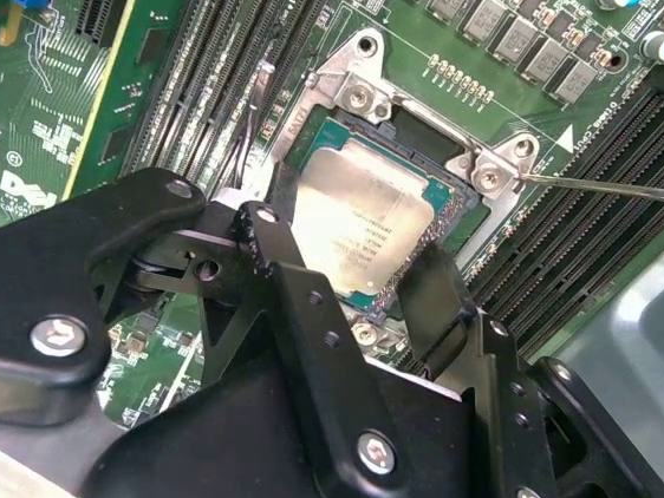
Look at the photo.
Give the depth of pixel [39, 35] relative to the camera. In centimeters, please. ~13.7cm.
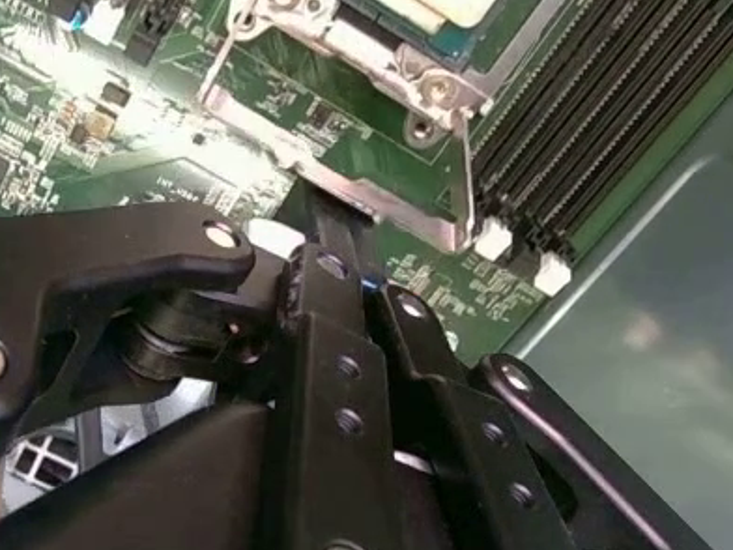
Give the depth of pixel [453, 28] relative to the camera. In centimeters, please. ~18.8cm.
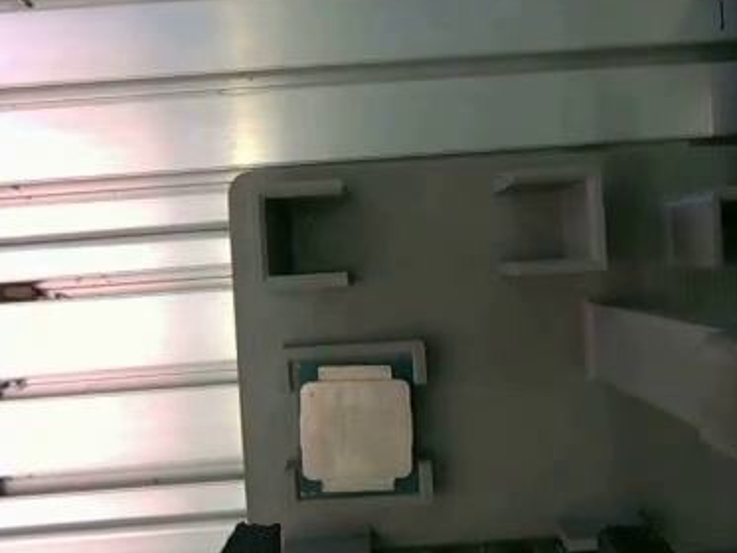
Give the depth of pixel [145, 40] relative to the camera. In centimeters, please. ~32.0cm.
